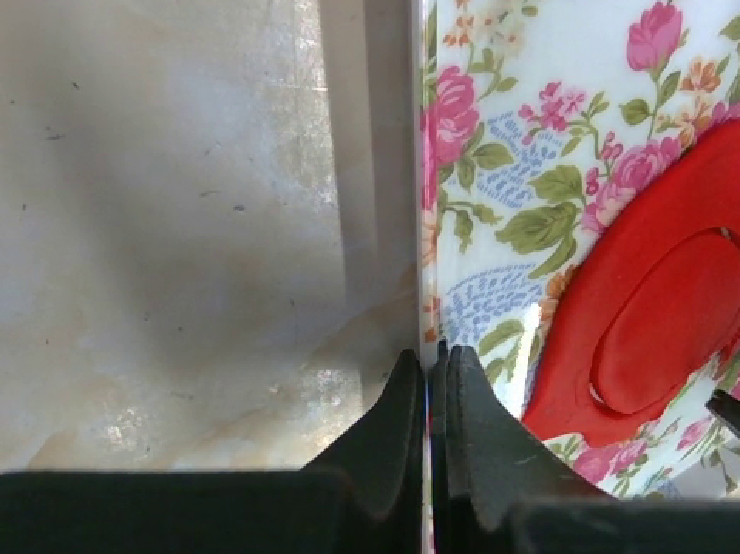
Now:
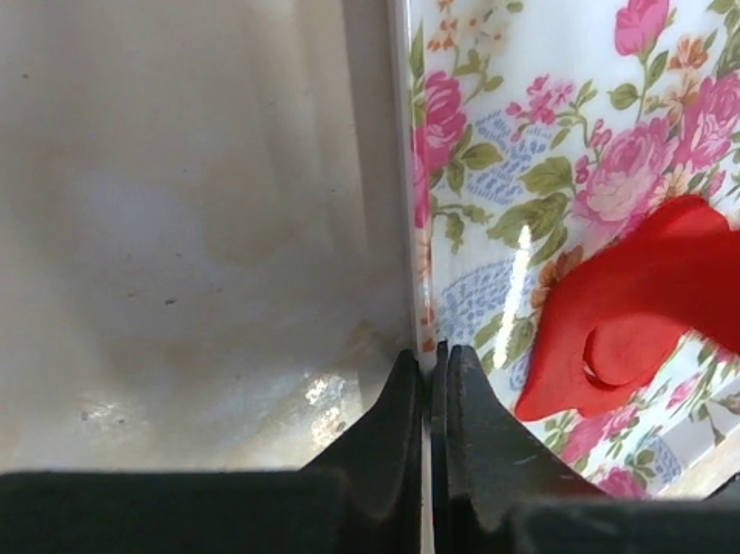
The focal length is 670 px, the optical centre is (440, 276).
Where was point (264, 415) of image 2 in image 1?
[299, 356]
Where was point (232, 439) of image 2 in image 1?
[266, 376]
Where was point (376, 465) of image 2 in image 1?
on the gripper
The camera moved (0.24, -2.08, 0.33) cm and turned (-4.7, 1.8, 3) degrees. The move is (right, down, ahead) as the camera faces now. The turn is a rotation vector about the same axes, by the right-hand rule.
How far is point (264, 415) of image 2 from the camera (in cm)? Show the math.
Same point in image 1: (299, 356)
Lens distortion: small
With the camera's turn undone = (299, 356) rotated by (4.7, -1.8, -3) degrees = (281, 309)
Parallax in y = 309 − 415 = -106 px
Pixels from centre = 309 − 276 = 33 px
Depth = (focal length × move down − pixels from centre × move ahead) / parallax = (670 × (-2.08) − 33 × 0.33) / (-106) = (-1393.6 − 10.89) / (-106) = -1404.49 / (-106) = 13.2 cm
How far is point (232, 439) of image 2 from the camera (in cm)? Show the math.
Same point in image 1: (266, 376)
Lens distortion: small
With the camera's turn undone = (266, 376) rotated by (4.7, -1.8, -3) degrees = (249, 330)
Parallax in y = 330 − 439 = -109 px
Pixels from centre = 330 − 276 = 54 px
Depth = (focal length × move down − pixels from centre × move ahead) / parallax = (670 × (-2.08) − 54 × 0.33) / (-109) = (-1393.6 − 17.82) / (-109) = -1411.42 / (-109) = 12.9 cm
